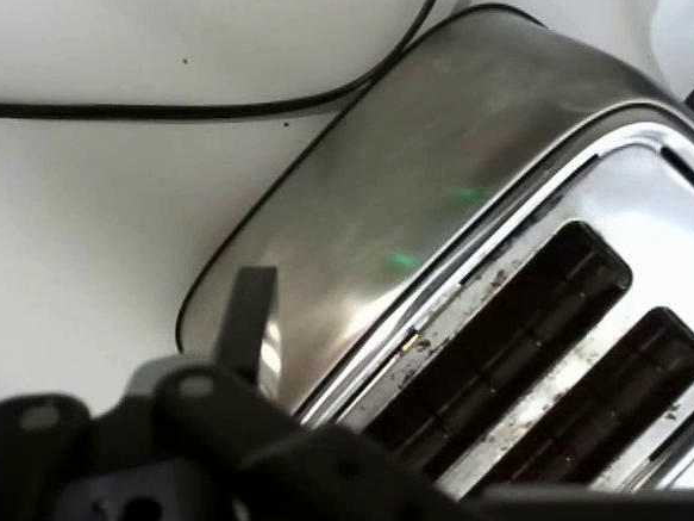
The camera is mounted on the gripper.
Comparing pixel (452,384) with pixel (197,111), the object at greater depth is pixel (197,111).
As the crow flies, pixel (355,363) to pixel (436,258) is 4.5 cm.
Looking through the camera, pixel (230,361) is about 12.7 cm away.
Of the two, pixel (392,36) and pixel (436,258), the farther is pixel (392,36).
